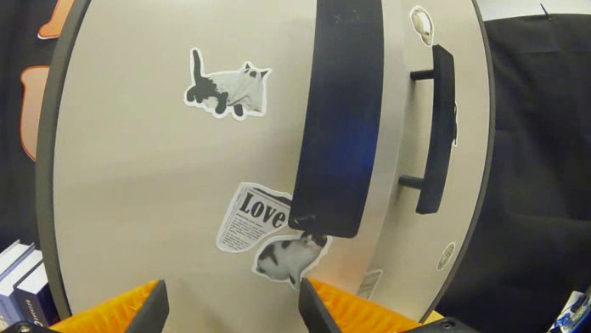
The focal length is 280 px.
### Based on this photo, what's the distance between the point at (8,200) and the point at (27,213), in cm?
8 cm.

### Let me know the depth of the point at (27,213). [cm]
47 cm.

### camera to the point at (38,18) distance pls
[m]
0.38 m.

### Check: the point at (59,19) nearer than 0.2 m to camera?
No.

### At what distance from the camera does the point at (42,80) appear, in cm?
43 cm.

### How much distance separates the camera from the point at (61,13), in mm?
412 mm.

